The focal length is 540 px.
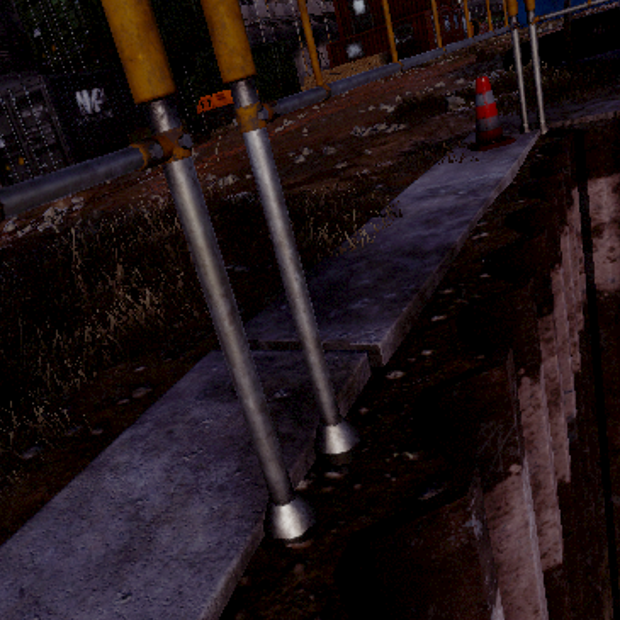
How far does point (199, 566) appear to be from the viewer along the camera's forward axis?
1.06 metres

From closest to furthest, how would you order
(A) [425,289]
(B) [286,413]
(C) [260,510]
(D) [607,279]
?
(C) [260,510]
(B) [286,413]
(A) [425,289]
(D) [607,279]

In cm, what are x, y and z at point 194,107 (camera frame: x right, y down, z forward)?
(-392, -677, 1753)

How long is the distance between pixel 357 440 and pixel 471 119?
5.05 m

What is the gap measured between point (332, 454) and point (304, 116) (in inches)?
502

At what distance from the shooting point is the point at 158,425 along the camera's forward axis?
158 centimetres

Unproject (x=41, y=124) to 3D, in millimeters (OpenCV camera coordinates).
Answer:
(-6353, -4376, 11957)

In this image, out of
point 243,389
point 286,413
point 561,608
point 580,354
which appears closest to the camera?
point 243,389

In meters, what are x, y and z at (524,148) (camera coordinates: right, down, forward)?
(1.41, -1.10, 3.84)

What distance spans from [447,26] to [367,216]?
34.6 metres

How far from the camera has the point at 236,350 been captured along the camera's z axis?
3.23 feet

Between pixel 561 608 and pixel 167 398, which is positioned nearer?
pixel 167 398

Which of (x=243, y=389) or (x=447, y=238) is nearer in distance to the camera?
(x=243, y=389)

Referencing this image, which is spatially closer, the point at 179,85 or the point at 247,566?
the point at 247,566

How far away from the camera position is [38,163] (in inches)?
486

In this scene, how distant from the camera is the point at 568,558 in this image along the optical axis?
2.94 metres

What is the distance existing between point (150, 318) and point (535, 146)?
3017 millimetres

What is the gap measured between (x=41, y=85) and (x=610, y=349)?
12124mm

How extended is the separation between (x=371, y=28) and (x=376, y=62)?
7.18m

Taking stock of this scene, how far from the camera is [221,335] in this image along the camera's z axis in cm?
98

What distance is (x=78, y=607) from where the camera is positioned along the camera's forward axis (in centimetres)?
102

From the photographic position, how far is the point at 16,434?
1.69m

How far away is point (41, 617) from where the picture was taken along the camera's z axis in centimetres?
102
